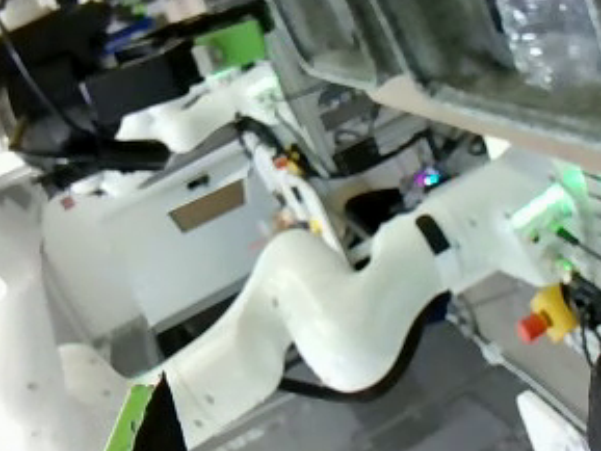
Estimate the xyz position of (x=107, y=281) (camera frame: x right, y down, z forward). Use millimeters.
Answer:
(-1456, 427, 5587)

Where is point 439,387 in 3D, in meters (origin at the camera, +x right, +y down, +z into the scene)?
(0.828, 0.983, 4.459)

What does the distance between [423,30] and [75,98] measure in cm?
29.9

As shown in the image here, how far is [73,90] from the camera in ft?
1.45

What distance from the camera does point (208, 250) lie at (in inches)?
178.05

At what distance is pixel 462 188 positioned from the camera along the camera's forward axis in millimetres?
953

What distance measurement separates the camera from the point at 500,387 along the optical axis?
429.3 centimetres

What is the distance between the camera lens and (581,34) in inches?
18.32

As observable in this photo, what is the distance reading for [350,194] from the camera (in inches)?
107.07

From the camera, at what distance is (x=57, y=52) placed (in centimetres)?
44.2

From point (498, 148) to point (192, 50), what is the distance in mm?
677

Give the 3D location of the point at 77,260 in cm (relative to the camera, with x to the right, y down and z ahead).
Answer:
(-166.2, 27.1, 551.0)

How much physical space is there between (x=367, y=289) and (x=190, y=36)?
505 millimetres

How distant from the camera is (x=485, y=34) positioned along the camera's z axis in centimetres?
60.0

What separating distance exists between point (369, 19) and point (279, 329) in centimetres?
39.6

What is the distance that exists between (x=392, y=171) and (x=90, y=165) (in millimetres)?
2430

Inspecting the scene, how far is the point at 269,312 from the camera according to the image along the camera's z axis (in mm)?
900

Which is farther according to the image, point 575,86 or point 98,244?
point 98,244

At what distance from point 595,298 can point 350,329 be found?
350mm
